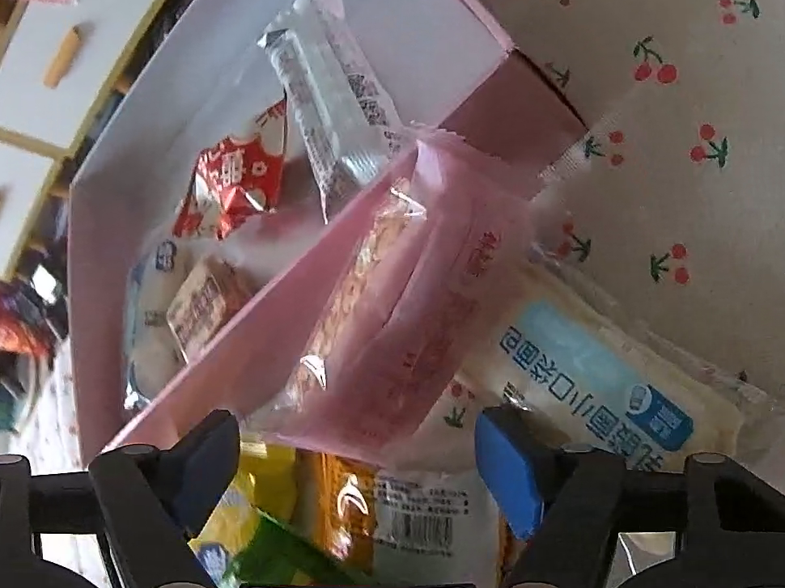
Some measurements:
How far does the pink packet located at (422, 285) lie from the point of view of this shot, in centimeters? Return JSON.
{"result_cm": 14.2}
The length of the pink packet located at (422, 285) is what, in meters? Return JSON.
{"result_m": 0.086}
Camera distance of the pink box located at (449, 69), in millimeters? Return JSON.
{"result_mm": 208}
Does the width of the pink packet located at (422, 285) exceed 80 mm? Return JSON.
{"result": false}
